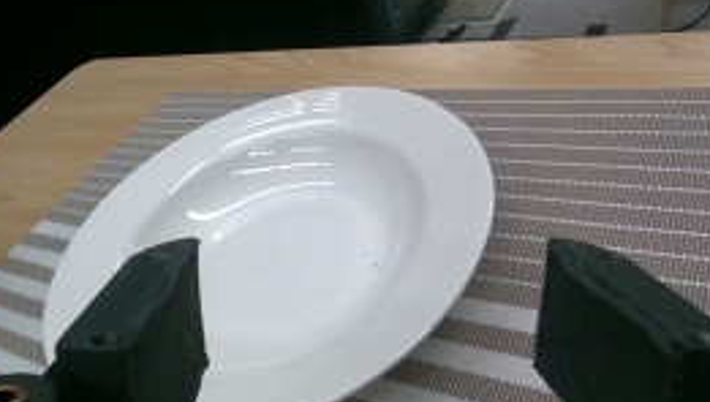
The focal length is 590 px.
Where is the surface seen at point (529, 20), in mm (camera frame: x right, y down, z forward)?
(473, -492, 1684)

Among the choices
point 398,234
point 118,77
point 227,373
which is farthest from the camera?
point 118,77

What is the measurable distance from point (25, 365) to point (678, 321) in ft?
1.023

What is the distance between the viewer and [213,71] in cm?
49.2

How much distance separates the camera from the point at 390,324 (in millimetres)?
208

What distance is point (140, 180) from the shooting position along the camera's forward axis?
1.065 ft

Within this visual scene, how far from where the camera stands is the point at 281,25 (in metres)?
1.485

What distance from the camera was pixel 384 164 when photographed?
29.3 cm

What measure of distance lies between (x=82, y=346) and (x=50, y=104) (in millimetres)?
556

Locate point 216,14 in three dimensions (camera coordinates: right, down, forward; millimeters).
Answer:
(-341, -453, 1461)

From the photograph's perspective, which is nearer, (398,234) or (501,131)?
(398,234)

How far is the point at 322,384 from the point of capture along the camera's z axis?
195 millimetres

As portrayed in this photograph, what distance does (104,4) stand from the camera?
131.6cm

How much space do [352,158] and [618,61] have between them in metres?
0.160

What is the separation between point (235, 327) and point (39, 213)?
0.718 ft

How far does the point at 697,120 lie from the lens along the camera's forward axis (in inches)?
11.29

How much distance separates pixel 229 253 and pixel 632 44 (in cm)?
25.3

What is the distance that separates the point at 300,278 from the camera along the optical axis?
0.280m

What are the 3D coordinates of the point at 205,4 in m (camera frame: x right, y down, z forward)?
(-0.364, -0.475, 1.447)

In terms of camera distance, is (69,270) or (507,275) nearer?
(507,275)

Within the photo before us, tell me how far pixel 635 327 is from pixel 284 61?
0.422m

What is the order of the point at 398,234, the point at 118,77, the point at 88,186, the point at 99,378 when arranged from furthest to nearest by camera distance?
1. the point at 118,77
2. the point at 88,186
3. the point at 398,234
4. the point at 99,378

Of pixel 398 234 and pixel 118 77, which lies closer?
pixel 398 234
